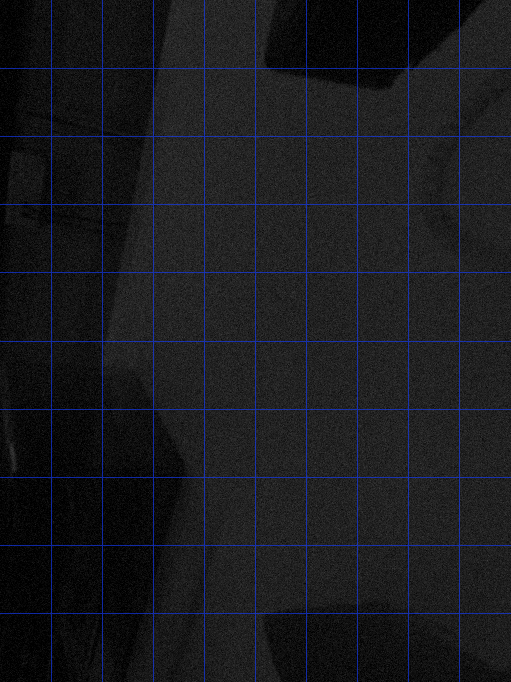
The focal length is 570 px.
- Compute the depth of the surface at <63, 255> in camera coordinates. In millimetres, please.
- 1515 mm
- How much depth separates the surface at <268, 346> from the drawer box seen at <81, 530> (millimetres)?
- 65 mm
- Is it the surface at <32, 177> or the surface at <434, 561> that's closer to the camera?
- the surface at <434, 561>
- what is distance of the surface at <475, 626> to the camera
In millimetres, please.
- 161 mm
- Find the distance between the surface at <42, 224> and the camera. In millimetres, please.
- 1461 mm
